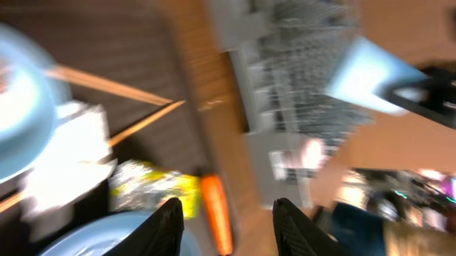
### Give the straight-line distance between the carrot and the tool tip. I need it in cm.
25.3 cm

